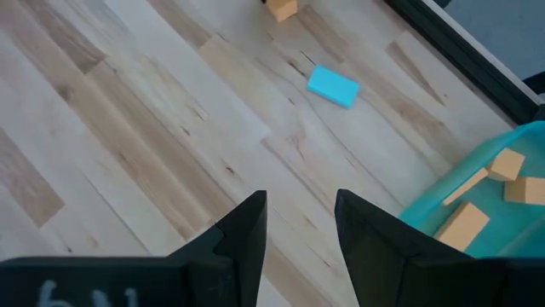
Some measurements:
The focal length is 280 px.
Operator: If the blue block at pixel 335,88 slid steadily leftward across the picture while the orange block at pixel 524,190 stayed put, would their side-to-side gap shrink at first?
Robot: no
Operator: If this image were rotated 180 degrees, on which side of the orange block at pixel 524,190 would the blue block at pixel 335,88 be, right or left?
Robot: right
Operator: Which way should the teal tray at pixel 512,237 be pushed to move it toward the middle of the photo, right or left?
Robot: left
